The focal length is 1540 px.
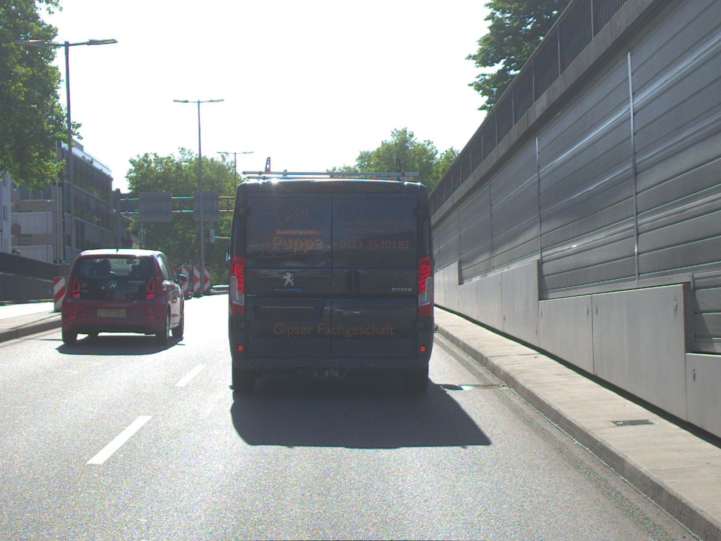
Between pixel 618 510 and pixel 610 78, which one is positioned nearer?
pixel 618 510

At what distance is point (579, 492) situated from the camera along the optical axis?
9.65 meters

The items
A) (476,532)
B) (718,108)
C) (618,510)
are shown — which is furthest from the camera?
(718,108)

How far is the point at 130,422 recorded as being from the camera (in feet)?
43.7

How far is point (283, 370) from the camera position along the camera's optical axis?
1454cm

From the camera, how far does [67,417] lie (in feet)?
44.8

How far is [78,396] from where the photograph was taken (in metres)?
15.6

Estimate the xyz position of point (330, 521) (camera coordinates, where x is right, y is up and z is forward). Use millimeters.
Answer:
(-168, -1387, 8590)

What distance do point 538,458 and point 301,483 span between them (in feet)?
6.53

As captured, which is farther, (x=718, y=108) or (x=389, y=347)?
(x=389, y=347)

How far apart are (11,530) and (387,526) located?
2029 mm

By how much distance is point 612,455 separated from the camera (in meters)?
10.8

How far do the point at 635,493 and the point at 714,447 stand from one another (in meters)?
1.23

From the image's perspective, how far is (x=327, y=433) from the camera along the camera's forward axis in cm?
1262

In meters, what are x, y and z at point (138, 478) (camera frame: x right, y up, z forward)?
(-1.46, -1.36, 10.16)

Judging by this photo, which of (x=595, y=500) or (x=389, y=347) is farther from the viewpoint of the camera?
(x=389, y=347)

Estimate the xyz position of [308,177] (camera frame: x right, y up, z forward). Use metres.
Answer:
(-0.52, 0.91, 15.22)

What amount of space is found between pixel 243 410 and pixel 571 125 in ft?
18.0

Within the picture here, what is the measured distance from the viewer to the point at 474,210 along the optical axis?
30.5 meters

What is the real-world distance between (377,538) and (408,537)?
181 millimetres

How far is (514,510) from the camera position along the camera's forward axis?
892cm

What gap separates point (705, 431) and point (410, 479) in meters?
2.50

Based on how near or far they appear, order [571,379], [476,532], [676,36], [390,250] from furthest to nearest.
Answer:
1. [571,379]
2. [390,250]
3. [676,36]
4. [476,532]
